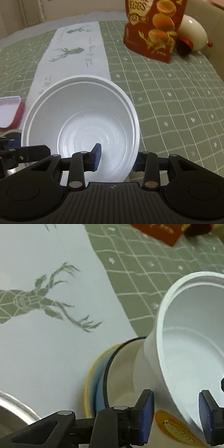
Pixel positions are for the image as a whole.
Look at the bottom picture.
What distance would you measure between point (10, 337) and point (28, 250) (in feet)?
0.503

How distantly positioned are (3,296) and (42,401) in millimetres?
139

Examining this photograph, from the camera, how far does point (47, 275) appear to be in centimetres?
35.0

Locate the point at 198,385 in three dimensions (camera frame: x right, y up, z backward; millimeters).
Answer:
(61, -36, -172)

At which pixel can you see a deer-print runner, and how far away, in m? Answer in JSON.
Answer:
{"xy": [4, 246], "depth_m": 0.342}

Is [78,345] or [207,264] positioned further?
[207,264]

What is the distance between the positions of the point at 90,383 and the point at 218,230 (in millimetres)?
793

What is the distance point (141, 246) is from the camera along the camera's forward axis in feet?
1.722

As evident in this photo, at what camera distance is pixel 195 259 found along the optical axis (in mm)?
609

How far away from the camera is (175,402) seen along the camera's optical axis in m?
0.115

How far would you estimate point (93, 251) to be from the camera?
42.9 cm

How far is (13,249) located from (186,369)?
30.7 centimetres

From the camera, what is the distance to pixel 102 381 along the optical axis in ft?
0.685

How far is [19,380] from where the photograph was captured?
0.254m

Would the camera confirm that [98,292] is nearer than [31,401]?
No

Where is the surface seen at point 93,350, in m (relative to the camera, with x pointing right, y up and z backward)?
(-0.023, -0.018, -0.318)

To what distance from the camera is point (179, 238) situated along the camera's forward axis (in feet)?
2.116

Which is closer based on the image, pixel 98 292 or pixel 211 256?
pixel 98 292
